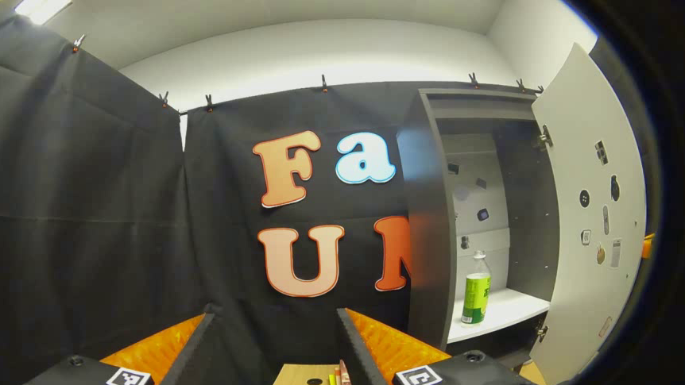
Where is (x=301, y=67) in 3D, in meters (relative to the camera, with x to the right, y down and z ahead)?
(-0.221, -0.949, 1.502)

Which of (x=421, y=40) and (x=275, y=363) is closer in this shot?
(x=275, y=363)

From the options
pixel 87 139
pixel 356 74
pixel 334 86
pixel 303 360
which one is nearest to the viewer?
pixel 87 139

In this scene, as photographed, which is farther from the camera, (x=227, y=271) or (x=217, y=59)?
(x=217, y=59)

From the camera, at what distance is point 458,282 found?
745 millimetres

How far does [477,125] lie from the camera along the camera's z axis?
68.1 centimetres

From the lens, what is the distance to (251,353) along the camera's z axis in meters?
0.899

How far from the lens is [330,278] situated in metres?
0.933

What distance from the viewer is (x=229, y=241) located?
99.1 centimetres

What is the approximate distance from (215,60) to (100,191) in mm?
1600

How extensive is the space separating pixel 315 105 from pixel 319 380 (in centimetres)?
130.2

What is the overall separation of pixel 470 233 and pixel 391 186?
0.369m

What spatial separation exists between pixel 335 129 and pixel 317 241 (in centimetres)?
53.0

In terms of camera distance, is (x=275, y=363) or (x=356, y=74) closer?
(x=275, y=363)

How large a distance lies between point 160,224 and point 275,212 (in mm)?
467

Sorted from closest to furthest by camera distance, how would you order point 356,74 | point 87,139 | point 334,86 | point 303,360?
1. point 87,139
2. point 303,360
3. point 334,86
4. point 356,74

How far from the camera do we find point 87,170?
0.424 m

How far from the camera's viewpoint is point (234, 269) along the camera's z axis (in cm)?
97.6

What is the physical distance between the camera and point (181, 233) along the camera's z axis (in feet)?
2.955

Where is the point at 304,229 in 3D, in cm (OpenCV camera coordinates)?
(-14.5, 16.2, 97.3)

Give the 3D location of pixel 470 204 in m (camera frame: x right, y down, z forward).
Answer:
(0.449, 0.041, 0.800)

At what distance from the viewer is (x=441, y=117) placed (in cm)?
56.4

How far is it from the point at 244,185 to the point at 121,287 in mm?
672
